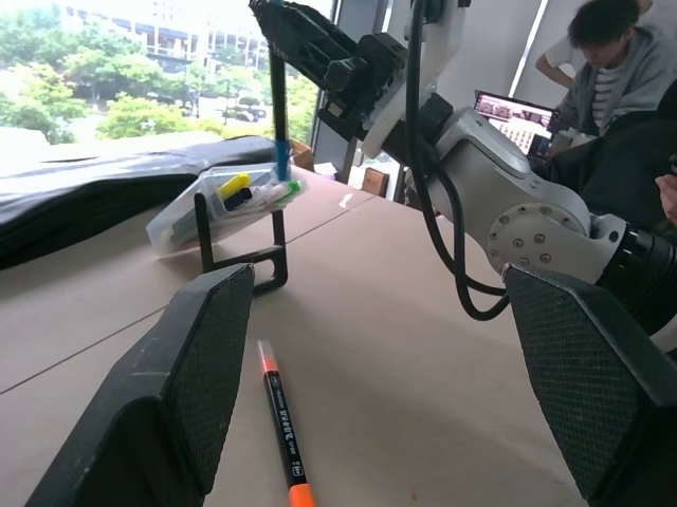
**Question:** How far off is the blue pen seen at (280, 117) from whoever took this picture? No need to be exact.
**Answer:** 27 centimetres

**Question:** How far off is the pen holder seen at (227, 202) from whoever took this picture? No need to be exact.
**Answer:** 30 centimetres

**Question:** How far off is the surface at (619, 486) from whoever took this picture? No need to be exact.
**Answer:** 6 centimetres

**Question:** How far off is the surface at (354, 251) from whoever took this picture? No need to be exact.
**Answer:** 48 centimetres

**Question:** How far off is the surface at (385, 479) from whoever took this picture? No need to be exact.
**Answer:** 23 centimetres

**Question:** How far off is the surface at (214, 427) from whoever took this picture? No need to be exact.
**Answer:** 7 centimetres

